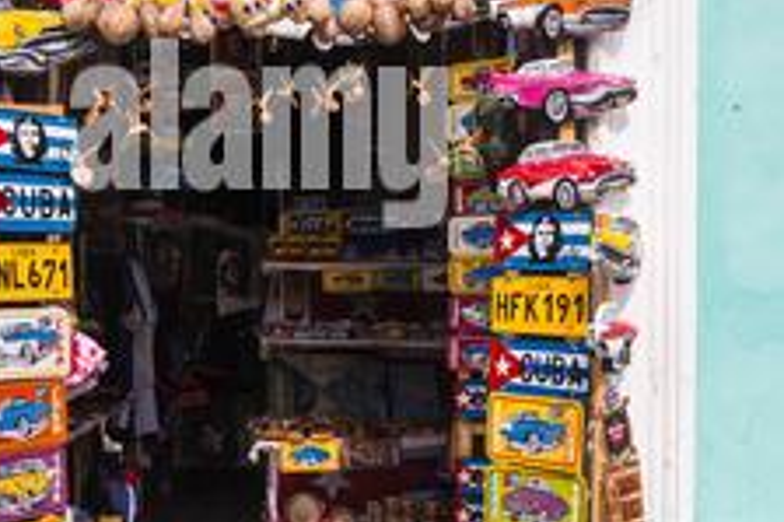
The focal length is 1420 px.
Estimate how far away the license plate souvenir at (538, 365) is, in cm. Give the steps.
Endpoints: (487, 363), (590, 370)
Physical size ≈ 36.7 cm
Apparent size = √((590 - 487)² + (370 - 363)²) = 103 px
Depth = focal length × physical size / apparent size = 1420 × 36.7 / 103 = 506.0 cm
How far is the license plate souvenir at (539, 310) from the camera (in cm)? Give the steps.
Endpoints: (489, 305), (590, 307)
Physical size ≈ 35.9 cm
Apparent size = √((590 - 489)² + (307 - 305)²) = 101 px
Depth = focal length × physical size / apparent size = 1420 × 35.9 / 101 = 504.7 cm
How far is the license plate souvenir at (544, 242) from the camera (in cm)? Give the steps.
Endpoints: (493, 242), (594, 241)
Physical size ≈ 35.6 cm
Apparent size = √((594 - 493)² + (242 - 241)²) = 101 px
Depth = focal length × physical size / apparent size = 1420 × 35.6 / 101 = 500.5 cm
